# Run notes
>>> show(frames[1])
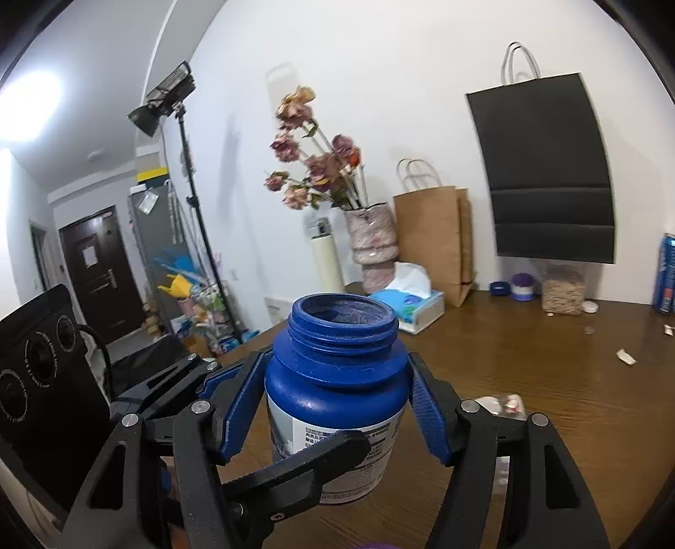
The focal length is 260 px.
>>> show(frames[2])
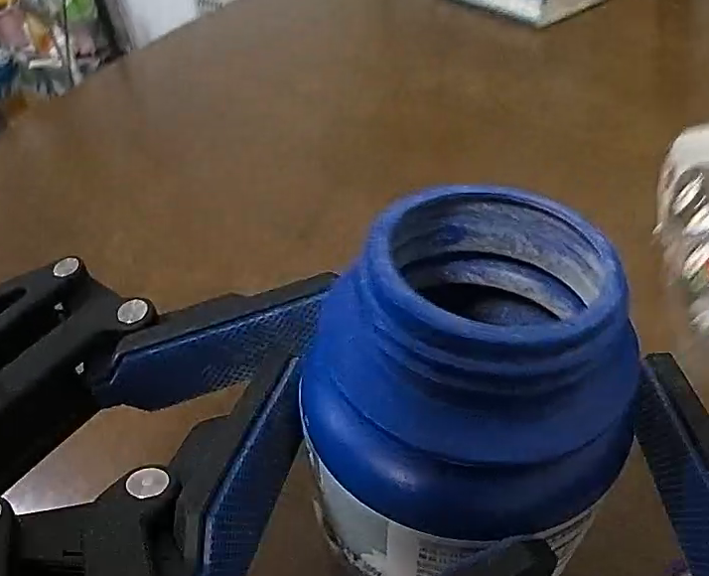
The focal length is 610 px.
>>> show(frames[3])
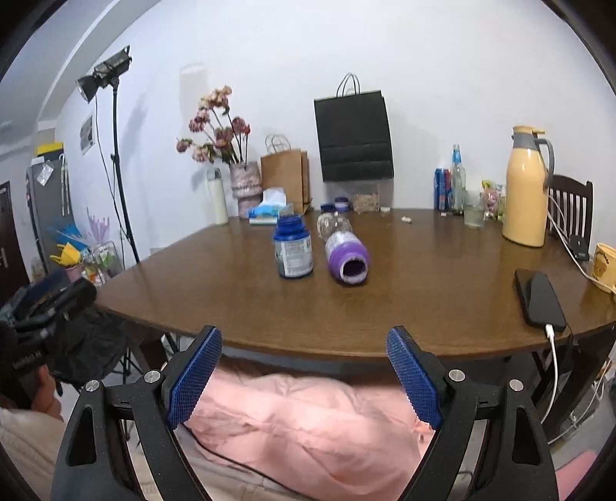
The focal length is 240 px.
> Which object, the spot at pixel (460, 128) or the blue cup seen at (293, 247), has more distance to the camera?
The spot at pixel (460, 128) is deeper.
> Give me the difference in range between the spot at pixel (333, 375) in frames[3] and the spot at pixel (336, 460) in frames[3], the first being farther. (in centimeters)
Estimated 13.5 cm.
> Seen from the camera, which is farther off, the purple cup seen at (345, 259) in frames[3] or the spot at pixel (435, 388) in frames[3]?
It's the purple cup seen at (345, 259) in frames[3].
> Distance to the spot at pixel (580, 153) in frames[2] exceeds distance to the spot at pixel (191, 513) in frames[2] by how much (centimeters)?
22.5 cm farther.
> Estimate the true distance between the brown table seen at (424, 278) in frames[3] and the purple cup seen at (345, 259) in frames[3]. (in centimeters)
My estimate is 13.7 cm.
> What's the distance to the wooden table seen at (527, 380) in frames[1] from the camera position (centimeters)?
Looks like 27.2 cm.
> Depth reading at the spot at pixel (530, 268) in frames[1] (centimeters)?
Roughly 46.9 cm from the viewpoint.
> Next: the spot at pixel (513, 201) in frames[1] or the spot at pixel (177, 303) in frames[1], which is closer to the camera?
The spot at pixel (513, 201) in frames[1] is closest.
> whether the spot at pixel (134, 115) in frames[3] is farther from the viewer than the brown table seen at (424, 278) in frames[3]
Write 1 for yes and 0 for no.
1
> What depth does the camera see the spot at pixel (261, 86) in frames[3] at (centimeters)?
Around 81.4 cm.
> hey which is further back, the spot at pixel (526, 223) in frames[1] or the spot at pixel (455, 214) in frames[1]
It would be the spot at pixel (455, 214) in frames[1].
